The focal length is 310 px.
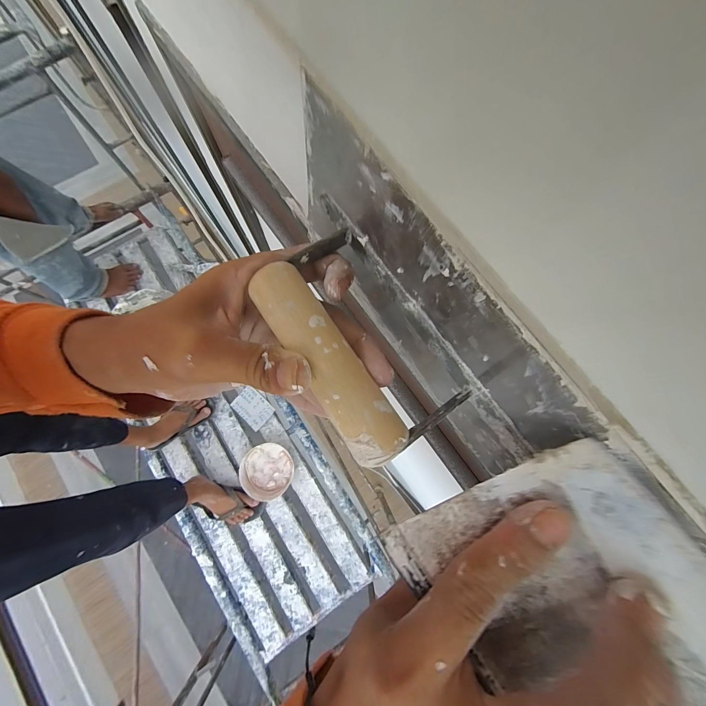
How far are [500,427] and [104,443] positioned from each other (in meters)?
1.046

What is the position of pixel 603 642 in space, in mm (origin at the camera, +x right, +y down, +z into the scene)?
(74, 86, 90)

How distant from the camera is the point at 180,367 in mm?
131

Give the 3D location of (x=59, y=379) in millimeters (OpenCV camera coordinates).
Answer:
(-171, 15, 179)

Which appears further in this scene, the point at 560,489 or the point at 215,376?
the point at 215,376

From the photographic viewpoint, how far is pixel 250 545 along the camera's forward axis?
1003 millimetres

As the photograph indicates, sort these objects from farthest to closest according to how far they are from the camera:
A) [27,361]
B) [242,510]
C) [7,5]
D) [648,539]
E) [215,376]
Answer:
[7,5] → [242,510] → [27,361] → [215,376] → [648,539]

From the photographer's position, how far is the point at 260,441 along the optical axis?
106.0cm

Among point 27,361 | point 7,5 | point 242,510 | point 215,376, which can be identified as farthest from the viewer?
point 7,5

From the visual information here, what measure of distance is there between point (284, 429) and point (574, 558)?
1036mm

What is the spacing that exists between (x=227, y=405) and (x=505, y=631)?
1093 mm

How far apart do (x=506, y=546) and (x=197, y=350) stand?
142 mm

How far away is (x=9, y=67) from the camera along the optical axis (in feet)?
3.639

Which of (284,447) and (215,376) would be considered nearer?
(215,376)

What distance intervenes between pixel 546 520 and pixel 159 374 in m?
0.165

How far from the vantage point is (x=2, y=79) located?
1105 mm

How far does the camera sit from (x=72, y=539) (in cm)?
50.7

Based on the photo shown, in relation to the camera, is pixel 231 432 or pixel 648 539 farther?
pixel 231 432

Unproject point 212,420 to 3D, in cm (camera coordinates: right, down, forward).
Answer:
(-49.0, 23.5, 107.2)

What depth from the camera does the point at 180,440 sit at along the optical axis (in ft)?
3.493

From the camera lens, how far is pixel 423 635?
0.375 feet

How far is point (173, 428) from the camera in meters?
1.001
